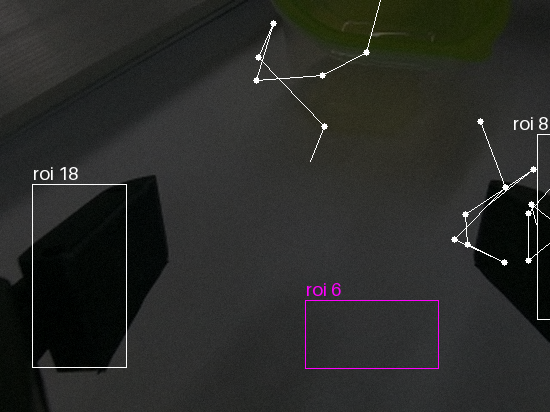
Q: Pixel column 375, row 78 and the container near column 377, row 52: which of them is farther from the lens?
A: pixel column 375, row 78
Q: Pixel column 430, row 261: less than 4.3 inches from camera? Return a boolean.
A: False
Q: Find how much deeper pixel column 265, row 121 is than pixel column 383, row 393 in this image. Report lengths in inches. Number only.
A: 3.0
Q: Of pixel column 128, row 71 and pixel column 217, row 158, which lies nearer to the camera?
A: pixel column 217, row 158
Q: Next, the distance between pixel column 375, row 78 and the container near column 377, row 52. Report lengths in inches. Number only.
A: 3.2
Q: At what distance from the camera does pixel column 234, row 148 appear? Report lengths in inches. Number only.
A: 7.7
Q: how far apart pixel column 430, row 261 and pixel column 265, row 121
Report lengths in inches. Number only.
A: 4.4
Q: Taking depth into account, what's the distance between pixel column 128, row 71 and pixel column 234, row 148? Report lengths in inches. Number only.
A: 3.7
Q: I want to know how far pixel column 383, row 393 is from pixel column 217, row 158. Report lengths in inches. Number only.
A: 5.1
